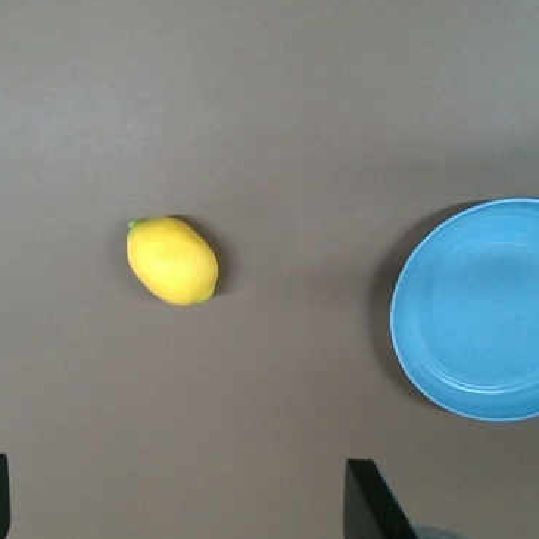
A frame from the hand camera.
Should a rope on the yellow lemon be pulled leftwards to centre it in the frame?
No.

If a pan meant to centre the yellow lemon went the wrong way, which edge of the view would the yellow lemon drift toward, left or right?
Left.

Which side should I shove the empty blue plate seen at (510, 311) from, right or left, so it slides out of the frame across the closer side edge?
Left.

